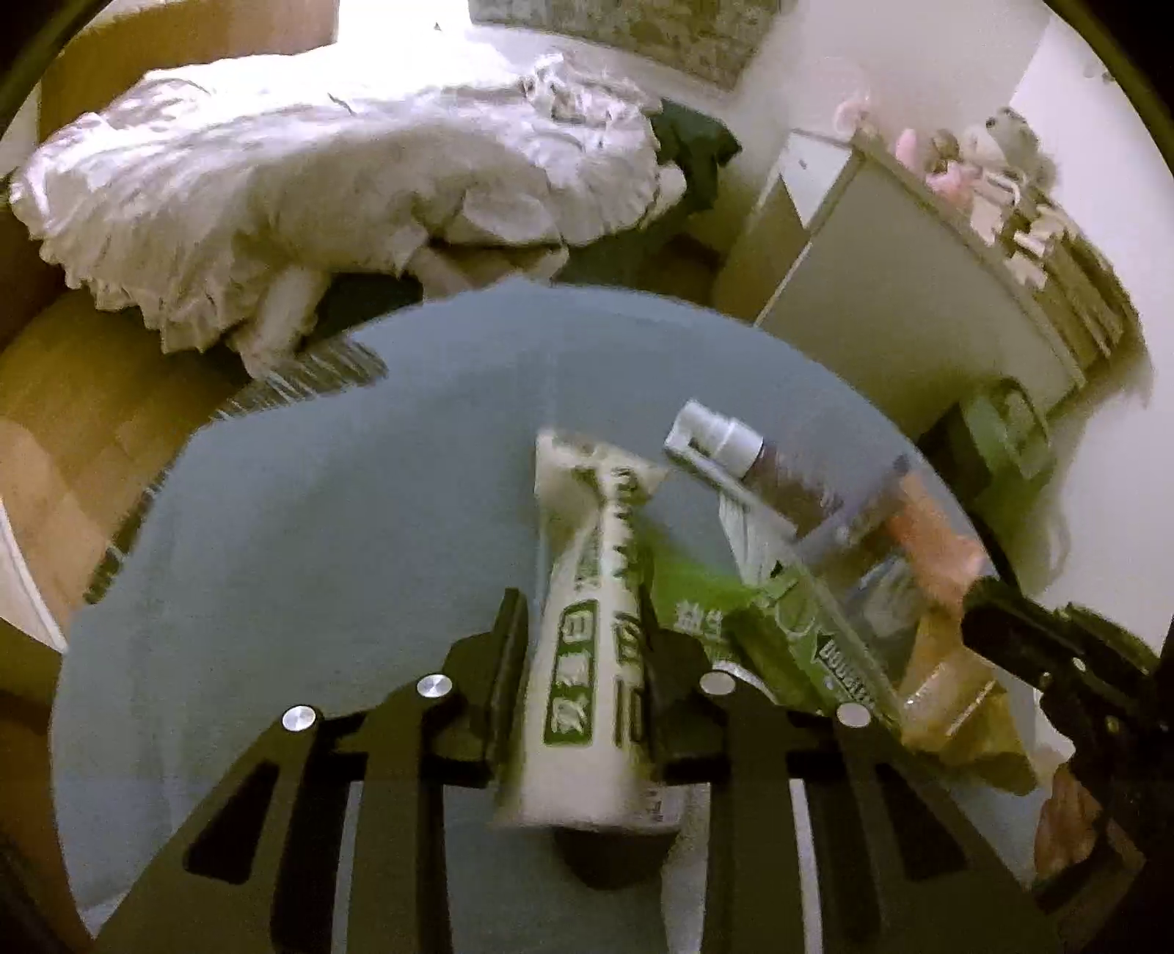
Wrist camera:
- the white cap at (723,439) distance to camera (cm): 18.8
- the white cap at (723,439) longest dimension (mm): 39
